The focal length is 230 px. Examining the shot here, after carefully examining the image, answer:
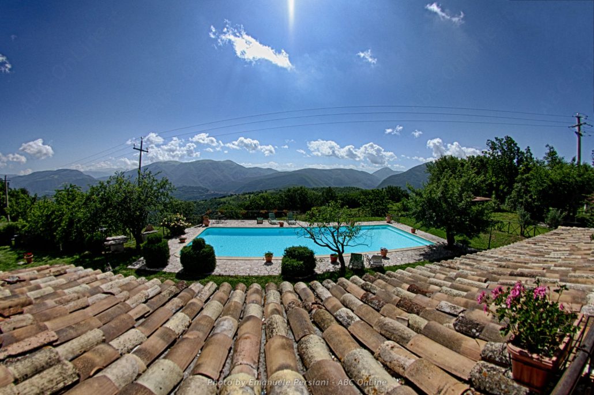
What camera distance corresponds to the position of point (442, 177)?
13609mm

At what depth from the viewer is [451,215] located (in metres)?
12.3

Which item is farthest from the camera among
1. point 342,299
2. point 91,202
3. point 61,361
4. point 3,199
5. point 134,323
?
point 3,199

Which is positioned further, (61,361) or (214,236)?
(214,236)

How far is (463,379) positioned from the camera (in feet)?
6.19

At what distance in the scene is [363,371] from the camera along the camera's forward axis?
6.77 feet

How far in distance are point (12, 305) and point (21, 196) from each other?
104 feet

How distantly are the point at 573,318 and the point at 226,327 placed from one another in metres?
3.44

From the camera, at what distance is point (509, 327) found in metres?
1.90

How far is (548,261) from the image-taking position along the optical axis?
561 cm

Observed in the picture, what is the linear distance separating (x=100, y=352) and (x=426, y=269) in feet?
22.7

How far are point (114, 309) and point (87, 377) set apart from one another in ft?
4.88

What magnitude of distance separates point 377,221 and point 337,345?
20.6 metres

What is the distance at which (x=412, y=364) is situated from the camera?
6.82ft

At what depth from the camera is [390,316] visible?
10.5ft

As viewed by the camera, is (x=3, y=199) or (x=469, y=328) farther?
(x=3, y=199)

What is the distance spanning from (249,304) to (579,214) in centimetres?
3237

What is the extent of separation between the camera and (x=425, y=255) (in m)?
12.9

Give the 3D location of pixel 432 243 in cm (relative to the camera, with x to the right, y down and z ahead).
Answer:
(908, 306, 1541)

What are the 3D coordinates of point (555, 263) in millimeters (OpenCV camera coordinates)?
(5978, 1520, 5301)

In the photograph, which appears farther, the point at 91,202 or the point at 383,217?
the point at 383,217

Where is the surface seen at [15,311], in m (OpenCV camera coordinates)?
(-3.72, 1.50, 3.03)

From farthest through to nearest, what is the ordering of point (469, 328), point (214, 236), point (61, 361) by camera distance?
point (214, 236), point (469, 328), point (61, 361)
